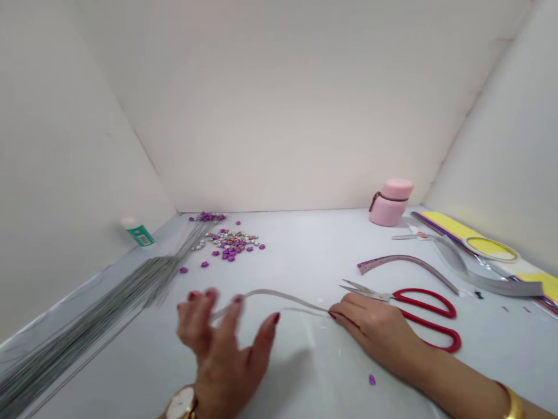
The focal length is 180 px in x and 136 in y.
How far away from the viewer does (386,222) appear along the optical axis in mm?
483

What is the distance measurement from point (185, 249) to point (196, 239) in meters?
0.040

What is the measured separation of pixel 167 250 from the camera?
417mm

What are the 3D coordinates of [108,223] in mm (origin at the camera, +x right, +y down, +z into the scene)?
(-352, 39, 397)

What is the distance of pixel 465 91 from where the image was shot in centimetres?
42.2

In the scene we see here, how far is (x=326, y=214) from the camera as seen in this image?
0.563 m

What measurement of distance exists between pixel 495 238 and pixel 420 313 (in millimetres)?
383

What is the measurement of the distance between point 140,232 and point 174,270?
0.136 metres

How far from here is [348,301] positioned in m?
0.241

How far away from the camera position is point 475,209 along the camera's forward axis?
1.495 ft

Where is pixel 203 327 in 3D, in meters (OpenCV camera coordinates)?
(-0.060, 0.124, 0.147)

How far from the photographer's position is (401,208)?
45.5 cm

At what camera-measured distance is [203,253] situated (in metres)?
0.412

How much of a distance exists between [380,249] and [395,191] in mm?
192

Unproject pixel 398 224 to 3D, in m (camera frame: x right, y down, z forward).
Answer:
(0.340, 0.058, 0.492)

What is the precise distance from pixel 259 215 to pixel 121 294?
0.363 metres

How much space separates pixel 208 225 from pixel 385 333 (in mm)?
462

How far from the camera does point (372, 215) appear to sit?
0.507 meters
